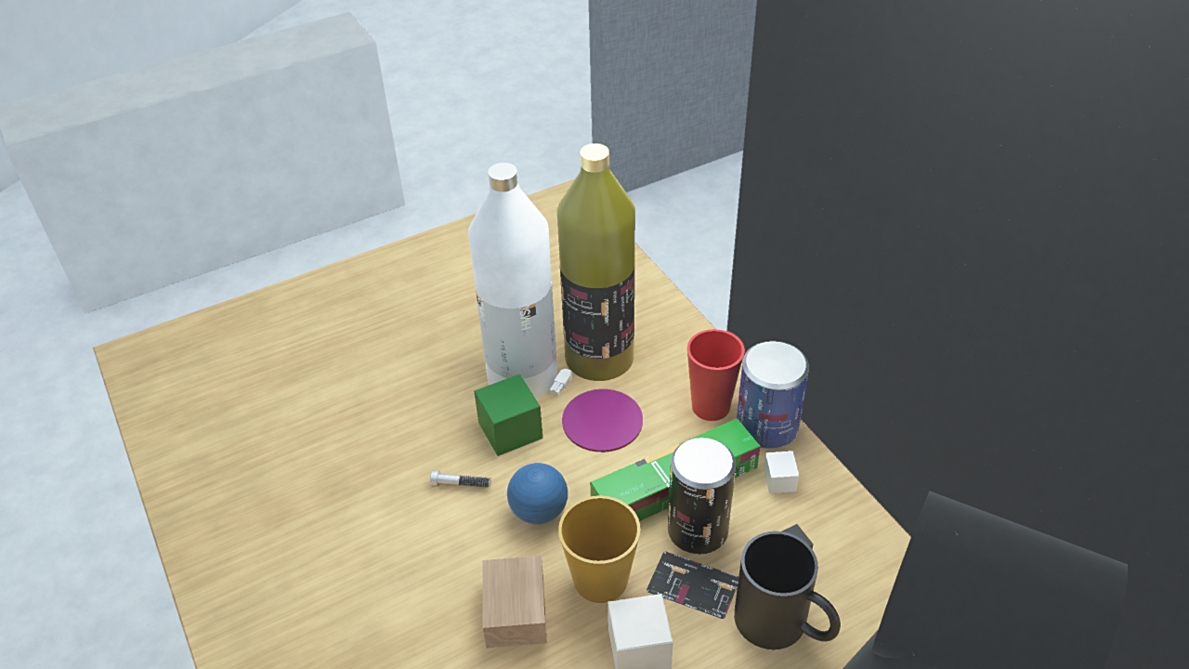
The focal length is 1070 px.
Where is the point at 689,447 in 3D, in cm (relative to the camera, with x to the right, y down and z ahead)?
(9.7, 11.5, 109.8)

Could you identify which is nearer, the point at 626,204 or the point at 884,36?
the point at 626,204

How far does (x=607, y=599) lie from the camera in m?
1.106

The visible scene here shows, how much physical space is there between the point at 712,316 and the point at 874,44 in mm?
1370

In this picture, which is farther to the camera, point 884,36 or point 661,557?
point 884,36

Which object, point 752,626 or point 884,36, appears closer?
point 752,626

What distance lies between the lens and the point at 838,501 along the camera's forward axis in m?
1.196

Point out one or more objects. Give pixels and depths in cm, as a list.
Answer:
- bottle (597, 270): 120.7 cm
- block (514, 601): 106.9 cm

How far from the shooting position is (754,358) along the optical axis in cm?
120.4

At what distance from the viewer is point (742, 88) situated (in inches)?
121.79

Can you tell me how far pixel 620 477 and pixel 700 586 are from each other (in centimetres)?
14.6

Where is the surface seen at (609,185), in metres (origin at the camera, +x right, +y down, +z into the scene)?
(0.017, -0.161, 1.162)

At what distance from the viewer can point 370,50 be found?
107.81 inches

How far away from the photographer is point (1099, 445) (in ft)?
4.325

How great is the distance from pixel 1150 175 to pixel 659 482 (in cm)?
60.5

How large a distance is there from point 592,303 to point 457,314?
256 millimetres

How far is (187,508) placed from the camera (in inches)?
47.51

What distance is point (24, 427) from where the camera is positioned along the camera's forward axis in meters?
2.520
